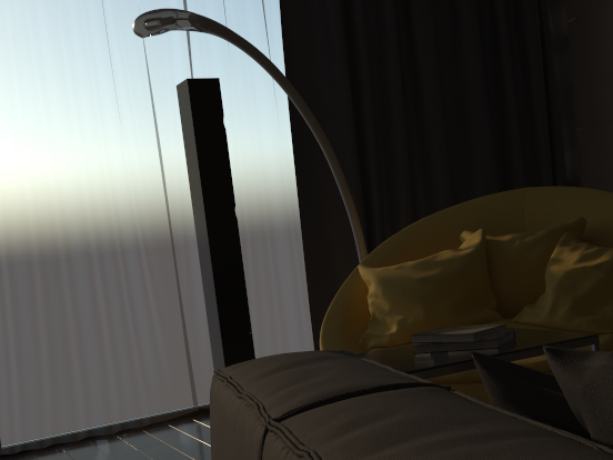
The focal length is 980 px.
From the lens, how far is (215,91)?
7.54 ft

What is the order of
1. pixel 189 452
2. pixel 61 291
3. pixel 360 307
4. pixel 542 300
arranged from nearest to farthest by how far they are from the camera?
1. pixel 542 300
2. pixel 360 307
3. pixel 189 452
4. pixel 61 291

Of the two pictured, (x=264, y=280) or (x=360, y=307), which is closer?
(x=360, y=307)

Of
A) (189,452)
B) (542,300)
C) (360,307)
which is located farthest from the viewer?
(189,452)

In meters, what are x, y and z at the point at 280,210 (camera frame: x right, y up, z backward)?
(-0.14, 0.11, -5.67)

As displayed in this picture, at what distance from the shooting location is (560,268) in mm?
3691

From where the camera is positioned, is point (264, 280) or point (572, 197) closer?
point (572, 197)

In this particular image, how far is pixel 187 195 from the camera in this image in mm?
5466

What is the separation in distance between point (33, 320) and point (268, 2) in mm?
2168

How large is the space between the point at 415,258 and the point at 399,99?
1544 millimetres

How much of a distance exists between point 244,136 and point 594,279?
2.59 metres

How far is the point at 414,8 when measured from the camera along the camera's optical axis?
570cm

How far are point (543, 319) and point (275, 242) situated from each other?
2.35 m

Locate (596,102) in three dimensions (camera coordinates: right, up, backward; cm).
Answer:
(180, 81, -595)

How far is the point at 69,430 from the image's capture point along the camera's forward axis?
509 cm

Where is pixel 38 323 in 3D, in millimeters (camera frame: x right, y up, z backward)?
(-1270, -461, -5049)

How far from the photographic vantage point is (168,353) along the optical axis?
536cm

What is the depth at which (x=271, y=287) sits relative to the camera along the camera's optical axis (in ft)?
18.4

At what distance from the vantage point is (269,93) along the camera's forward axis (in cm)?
565

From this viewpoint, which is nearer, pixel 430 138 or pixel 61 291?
pixel 61 291

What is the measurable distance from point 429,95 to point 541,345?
11.6 feet

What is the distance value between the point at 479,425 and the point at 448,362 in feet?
4.06

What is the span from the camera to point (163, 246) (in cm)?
537
